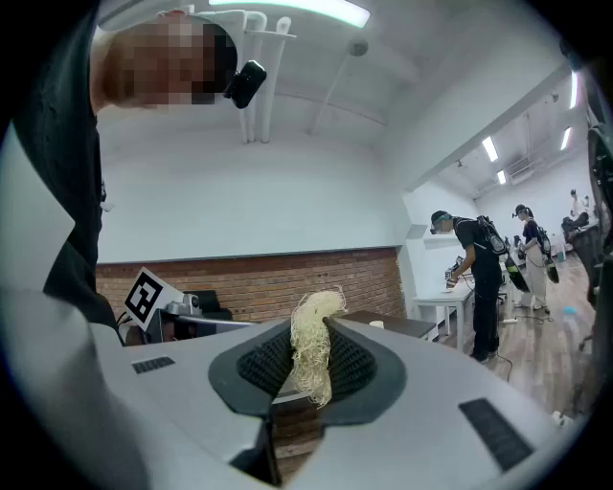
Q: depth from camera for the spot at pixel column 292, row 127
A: It's 1.78 m away.
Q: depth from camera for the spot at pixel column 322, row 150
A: It's 1.82 m away.
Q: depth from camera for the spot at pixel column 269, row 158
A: It's 1.54 m away.
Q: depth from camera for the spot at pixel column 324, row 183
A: It's 1.65 m away.
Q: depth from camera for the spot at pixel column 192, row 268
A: It's 1.17 m away.
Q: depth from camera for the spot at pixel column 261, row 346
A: It's 0.07 m away.
